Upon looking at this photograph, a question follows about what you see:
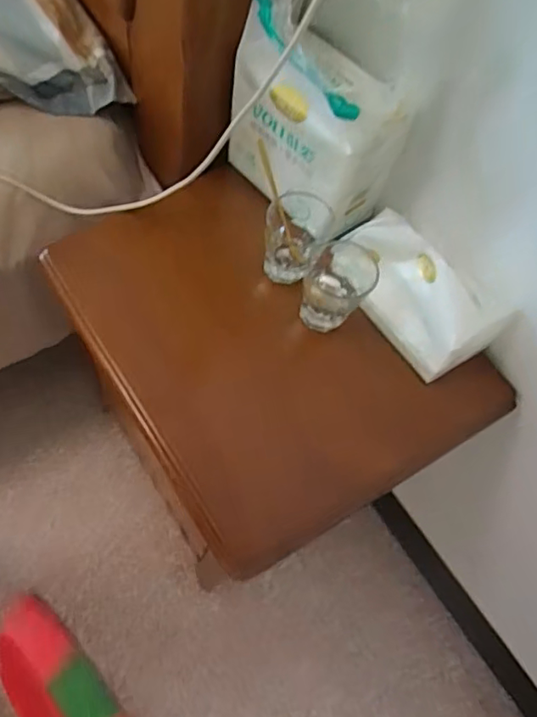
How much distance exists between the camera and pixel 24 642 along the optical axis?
65.6 centimetres

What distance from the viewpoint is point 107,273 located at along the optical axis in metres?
0.665

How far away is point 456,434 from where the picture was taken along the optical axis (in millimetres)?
613

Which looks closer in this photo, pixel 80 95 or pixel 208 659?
pixel 80 95

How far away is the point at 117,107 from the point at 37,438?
0.595 metres

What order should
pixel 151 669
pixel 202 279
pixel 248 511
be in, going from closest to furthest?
1. pixel 248 511
2. pixel 202 279
3. pixel 151 669

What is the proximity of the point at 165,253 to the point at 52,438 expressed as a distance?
1.656 ft

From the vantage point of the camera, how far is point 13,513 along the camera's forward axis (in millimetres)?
906

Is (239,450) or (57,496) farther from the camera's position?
(57,496)

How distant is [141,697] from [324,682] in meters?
0.307

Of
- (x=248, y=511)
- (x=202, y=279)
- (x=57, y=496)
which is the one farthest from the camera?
(x=57, y=496)

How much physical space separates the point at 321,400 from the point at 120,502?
51.3 centimetres

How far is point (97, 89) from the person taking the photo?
2.357 feet

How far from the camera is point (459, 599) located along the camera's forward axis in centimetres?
100.1

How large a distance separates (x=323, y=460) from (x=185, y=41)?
50.8cm

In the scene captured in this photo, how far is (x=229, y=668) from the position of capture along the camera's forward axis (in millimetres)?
863

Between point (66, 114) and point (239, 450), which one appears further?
point (66, 114)

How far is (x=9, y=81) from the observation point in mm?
677

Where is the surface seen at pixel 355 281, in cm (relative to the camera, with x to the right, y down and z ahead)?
(8.8, -8.0, 64.8)

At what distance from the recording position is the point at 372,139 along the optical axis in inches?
22.58

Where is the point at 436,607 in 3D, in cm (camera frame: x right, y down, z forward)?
(28.7, 45.6, 99.0)

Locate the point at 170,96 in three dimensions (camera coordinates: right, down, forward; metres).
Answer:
(-0.138, -0.334, 0.727)

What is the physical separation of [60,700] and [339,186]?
2.374 ft
